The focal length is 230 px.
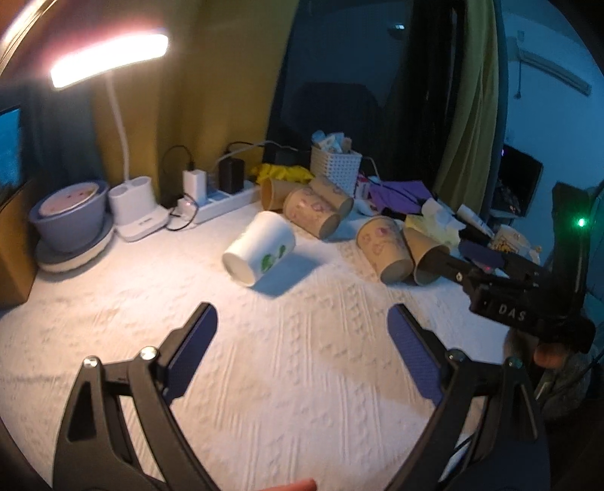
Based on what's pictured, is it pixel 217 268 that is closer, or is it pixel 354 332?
pixel 354 332

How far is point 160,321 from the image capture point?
213mm

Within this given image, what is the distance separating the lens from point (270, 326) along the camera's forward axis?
242mm

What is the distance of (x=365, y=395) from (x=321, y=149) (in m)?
0.498

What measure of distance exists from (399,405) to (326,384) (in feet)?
0.257

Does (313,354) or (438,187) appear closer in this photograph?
(313,354)

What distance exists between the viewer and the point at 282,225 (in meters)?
0.298

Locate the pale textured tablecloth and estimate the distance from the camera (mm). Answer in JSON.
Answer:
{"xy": [302, 377], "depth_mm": 194}

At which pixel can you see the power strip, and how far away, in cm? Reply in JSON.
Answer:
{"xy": [223, 199], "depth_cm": 43.2}

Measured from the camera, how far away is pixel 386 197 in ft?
1.795

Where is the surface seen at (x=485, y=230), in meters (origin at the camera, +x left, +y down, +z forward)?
(-0.462, -0.037, 0.444)

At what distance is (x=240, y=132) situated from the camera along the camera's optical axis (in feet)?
1.399

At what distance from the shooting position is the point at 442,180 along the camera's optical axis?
976 mm

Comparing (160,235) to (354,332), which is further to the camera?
(160,235)

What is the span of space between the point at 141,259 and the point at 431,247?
42.5cm

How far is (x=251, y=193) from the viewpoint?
1.593 feet

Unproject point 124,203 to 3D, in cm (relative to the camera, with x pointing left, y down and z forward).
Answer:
(30.9, -7.3, 31.5)

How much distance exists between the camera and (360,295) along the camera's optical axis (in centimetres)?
29.9

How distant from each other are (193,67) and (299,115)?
0.338 metres

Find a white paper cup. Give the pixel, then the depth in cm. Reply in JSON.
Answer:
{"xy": [261, 247], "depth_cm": 27.3}
